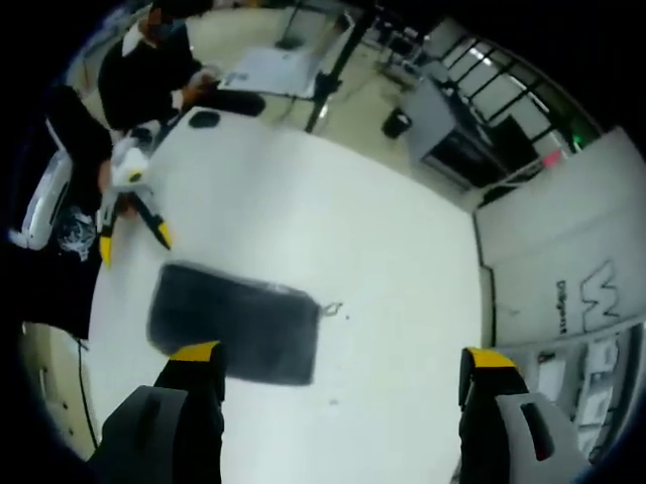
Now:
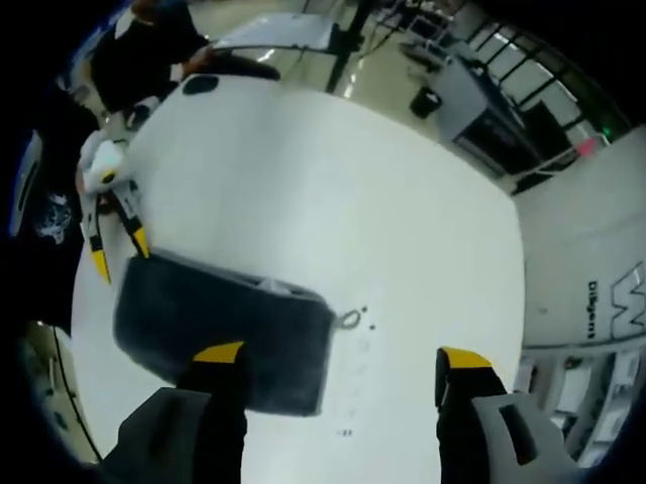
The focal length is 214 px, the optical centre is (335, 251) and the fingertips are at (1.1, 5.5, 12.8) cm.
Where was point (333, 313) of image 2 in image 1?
[319, 305]
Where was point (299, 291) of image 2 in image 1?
[294, 291]
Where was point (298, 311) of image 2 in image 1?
[294, 304]
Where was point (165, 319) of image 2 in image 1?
[190, 315]
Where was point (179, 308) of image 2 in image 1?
[202, 305]
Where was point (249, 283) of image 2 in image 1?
[259, 285]
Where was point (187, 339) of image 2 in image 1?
[209, 329]
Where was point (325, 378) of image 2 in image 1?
[316, 353]
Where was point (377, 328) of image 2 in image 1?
[351, 318]
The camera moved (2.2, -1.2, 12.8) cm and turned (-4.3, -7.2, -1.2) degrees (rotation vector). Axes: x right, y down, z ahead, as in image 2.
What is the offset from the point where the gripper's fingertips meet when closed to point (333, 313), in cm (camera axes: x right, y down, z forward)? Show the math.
Match in image 1: (319, 305)
Lens distortion: small
Corrected for the turn = (319, 305) rotated by (4.3, 7.2, 1.2) degrees = (345, 288)
Parallax in y = 288 - 313 = -25 px
Pixels from centre = 288 - 251 = 37 px
Depth = (focal length × move down - pixels from centre × move ahead) / parallax = (214 × (-1.2) - 37 × 12.8) / (-25) = (-256.8 - 473.6) / (-25) = -730.4 / (-25) = 29.2 cm
Right of the camera ≈ -0.3 cm
Down from the camera ≈ 8.7 cm
Offset = (right, down, depth) - fingertips = (-0.3, 8.7, 29.2) - (1.1, 5.5, 12.8) = (-1.4, 3.2, 16.4) cm
Is that point where the fingertips would close? no
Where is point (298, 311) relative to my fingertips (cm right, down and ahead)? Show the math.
Match in image 1: (294, 304)
Lens distortion: small
Corrected for the turn = (294, 304) rotated by (4.3, 7.2, 1.2) degrees = (321, 286)
Parallax in y = 286 - 311 = -25 px
Pixels from centre = 286 - 251 = 35 px
Depth = (focal length × move down - pixels from centre × move ahead) / parallax = (214 × (-1.2) - 35 × 12.8) / (-25) = (-256.8 - 448) / (-25) = -704.8 / (-25) = 28.2 cm
Right of the camera ≈ -5.1 cm
Down from the camera ≈ 8.2 cm
Offset = (right, down, depth) - fingertips = (-5.1, 8.2, 28.2) - (1.1, 5.5, 12.8) = (-6.2, 2.7, 15.4) cm
Is that point where the fingertips would close? no
